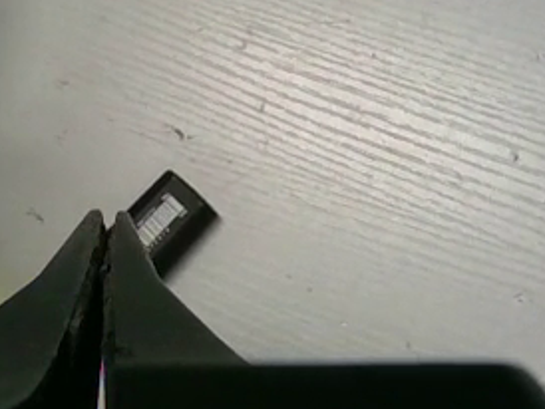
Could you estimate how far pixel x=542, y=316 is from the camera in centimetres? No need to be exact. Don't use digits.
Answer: twenty-five centimetres
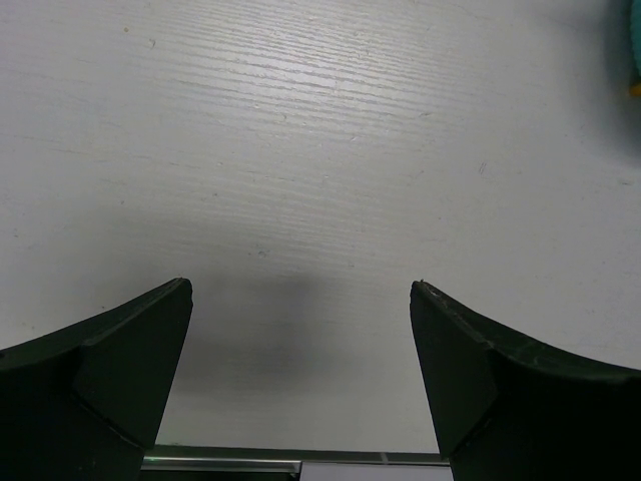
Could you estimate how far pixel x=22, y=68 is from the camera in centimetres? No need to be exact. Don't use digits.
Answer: nineteen centimetres
